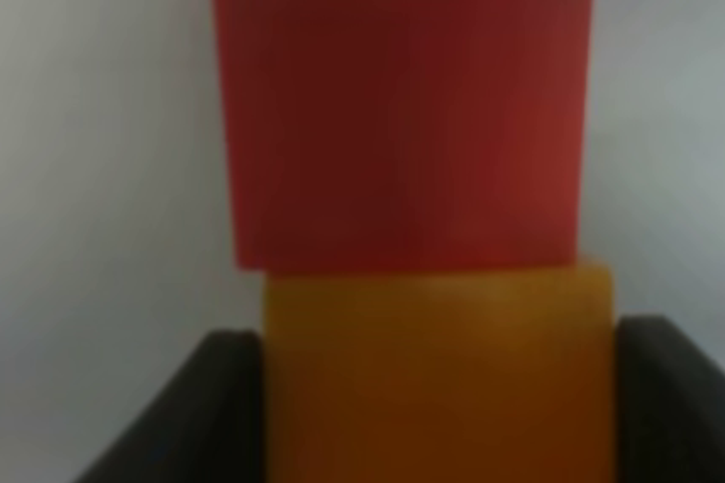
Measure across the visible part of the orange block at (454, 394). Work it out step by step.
True span ≈ 3.9 cm
Edges: (267, 397), (611, 392)
Apparent span = √((611 − 267)² + (397 − 392)²) = 344 px
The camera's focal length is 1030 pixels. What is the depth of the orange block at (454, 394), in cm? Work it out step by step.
Depth = focal length × true span ÷ apparent span = 1030 × 3.9 ÷ 344 = 11.7 cm
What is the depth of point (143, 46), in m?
0.151
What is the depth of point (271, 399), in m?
0.117
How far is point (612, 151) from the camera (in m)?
0.162
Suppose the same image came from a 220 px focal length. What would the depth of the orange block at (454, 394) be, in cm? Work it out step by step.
Depth = focal length × true span ÷ apparent span = 220 × 3.9 ÷ 344 = 2.5 cm
